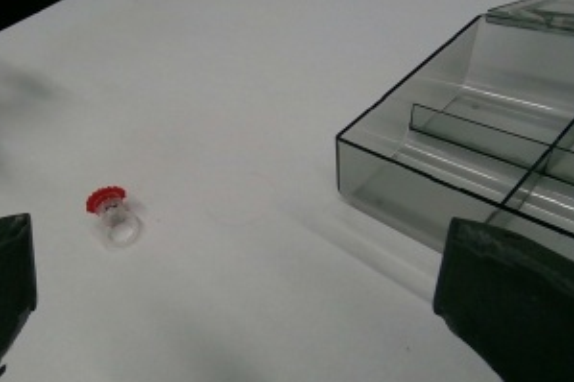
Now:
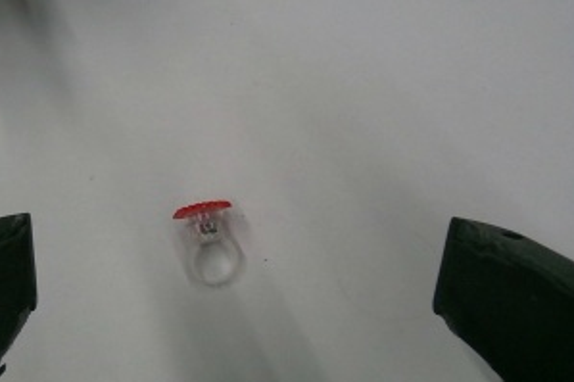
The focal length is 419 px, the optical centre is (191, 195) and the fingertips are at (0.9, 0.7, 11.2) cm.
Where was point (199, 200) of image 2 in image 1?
[100, 188]
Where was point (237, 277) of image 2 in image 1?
[140, 236]
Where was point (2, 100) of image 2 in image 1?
out of view
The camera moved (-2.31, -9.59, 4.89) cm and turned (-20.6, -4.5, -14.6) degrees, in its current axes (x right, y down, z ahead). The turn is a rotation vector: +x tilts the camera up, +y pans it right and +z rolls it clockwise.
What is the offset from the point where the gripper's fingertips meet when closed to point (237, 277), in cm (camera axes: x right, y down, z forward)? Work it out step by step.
In image 1: (140, 236)
Lens distortion: small
Without the rotation = (140, 236) rotated by (20.6, 4.5, 14.6) degrees = (183, 74)
Parallax in y = 74 − 277 = -203 px
Pixels from centre = 74 − 195 = -121 px
Depth = (focal length × move down − pixels from centre × move ahead) / parallax = (419 × (-9.59) − (-121) × 4.89) / (-203) = (-4018.21 − (-591.69)) / (-203) = -3426.52 / (-203) = 16.9 cm
Right of the camera = (x − centre x) × depth / focal length = (237 − 191) × 16.9 / 419 = 1.9 cm
Down from the camera = (y − centre y) × depth / focal length = (277 − 195) × 16.9 / 419 = 3.3 cm
Offset = (right, down, depth) − fingertips = (1.9, 3.3, 16.9) − (0.9, 0.7, 11.2) = (1.0, 2.6, 5.7) cm
Between the fingers? no
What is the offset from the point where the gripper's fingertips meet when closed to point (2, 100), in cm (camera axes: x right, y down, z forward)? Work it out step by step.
In image 1: out of view, so can't triangulate
Estimated depth ≈ 23.8 cm
Right of the camera = (x − centre x) × depth / focal length = (2 − 191) × 23.8 / 419 = -10.7 cm
Down from the camera = (y − centre y) × depth / focal length = (100 − 195) × 23.8 / 419 = -5.4 cm
Offset = (right, down, depth) − fingertips = (-10.7, -5.4, 23.8) − (0.9, 0.7, 11.2) = (-11.6, -6.1, 12.6) cm
Between the fingers? no
